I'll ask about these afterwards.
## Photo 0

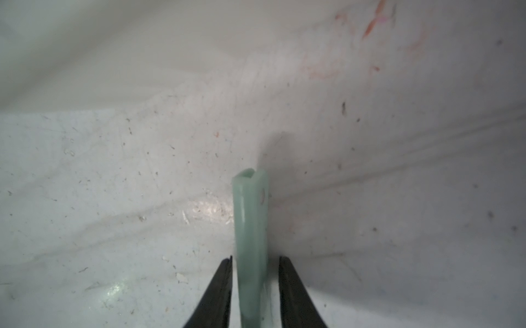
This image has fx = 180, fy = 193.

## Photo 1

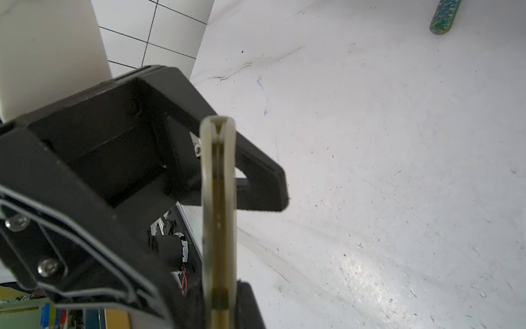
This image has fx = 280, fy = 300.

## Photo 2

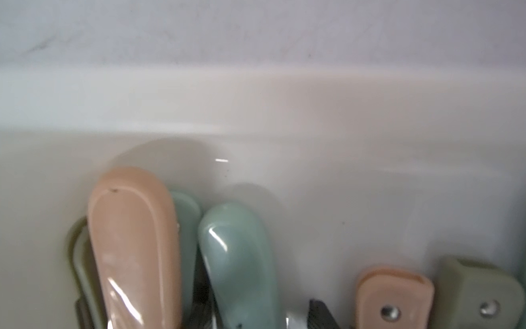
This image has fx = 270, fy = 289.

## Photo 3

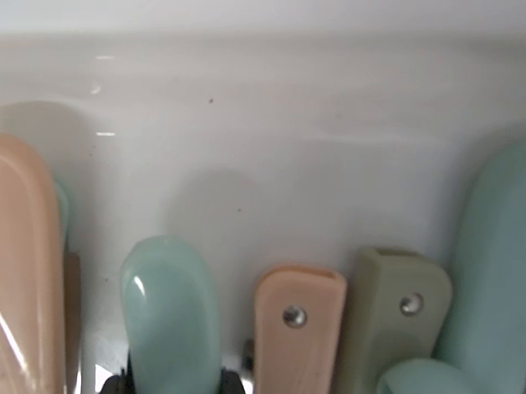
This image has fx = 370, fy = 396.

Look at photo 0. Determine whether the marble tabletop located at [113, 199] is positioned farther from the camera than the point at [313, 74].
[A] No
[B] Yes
B

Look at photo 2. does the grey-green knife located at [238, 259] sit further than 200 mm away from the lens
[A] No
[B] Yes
A

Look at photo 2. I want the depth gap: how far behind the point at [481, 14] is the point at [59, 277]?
29 mm

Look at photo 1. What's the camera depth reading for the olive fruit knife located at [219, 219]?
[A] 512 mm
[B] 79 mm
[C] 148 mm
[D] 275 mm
B

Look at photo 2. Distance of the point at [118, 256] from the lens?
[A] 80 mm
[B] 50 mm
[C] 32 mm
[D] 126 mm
A

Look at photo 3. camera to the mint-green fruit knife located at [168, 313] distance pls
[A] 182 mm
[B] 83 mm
B

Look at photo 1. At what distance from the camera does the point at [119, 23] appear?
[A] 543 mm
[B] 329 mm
A

